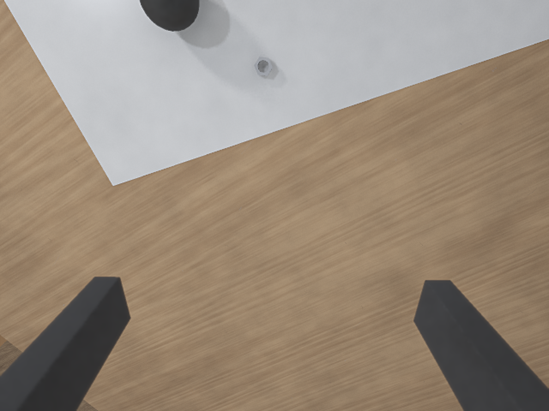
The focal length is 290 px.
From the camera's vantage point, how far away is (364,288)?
0.32 meters

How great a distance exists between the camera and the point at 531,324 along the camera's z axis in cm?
34.0

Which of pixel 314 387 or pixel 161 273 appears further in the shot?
pixel 314 387

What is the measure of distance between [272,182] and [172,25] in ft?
0.47

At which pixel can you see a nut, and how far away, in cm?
[256,66], 22.7 cm

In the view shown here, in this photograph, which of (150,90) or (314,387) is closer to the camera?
(150,90)

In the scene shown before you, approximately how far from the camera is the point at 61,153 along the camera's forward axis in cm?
26.4

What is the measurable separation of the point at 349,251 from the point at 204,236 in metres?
0.15

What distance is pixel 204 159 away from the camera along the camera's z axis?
0.27 m

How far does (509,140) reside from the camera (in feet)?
0.84

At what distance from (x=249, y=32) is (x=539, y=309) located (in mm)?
423

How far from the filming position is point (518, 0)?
214 millimetres

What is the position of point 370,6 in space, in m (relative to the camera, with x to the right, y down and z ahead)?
(0.071, -0.149, 0.216)

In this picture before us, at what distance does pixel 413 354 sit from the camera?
362 mm

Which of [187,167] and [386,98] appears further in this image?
[187,167]

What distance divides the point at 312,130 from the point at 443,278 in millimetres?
218

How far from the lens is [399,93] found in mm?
241

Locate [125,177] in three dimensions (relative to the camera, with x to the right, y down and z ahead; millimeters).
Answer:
(-140, -26, 272)
